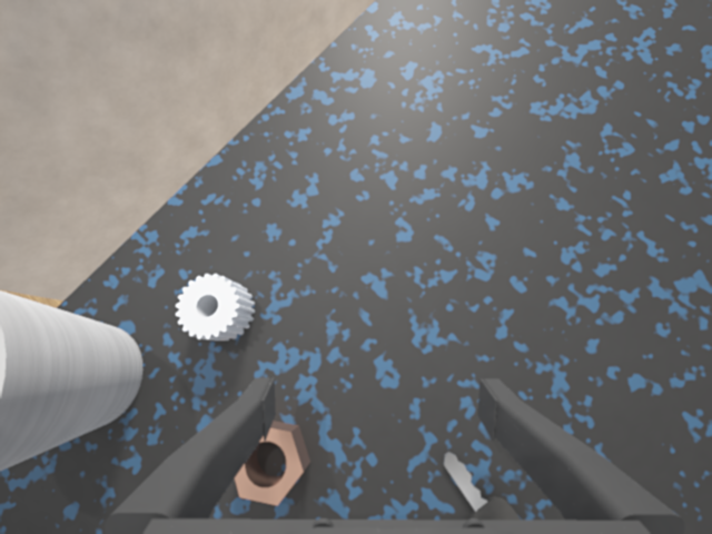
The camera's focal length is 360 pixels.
What's the z-distance of the cup at (x=59, y=376) from the camera in cm? Number only.
14.3

What's the z-distance of the gear at (x=206, y=305) from the camera in cm? Number only.
19.7

What's the z-distance of the key at (x=473, y=494) from the camera in cm? Number only.
17.4

What's the z-distance of the nut at (x=266, y=483) from the camera in cm? Number only.
17.5

What's the z-distance of pixel (x=556, y=88) from the camera in cm? Number only.
22.6

